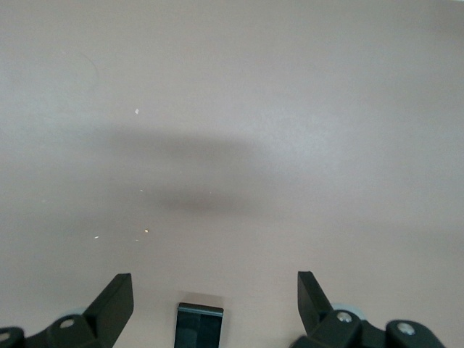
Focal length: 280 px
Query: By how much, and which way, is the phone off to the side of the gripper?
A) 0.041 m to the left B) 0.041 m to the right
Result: A) 0.041 m to the left
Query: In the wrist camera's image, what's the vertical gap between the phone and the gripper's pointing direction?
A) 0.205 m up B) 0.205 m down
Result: B) 0.205 m down
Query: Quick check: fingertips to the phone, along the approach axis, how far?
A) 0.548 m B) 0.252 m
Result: B) 0.252 m
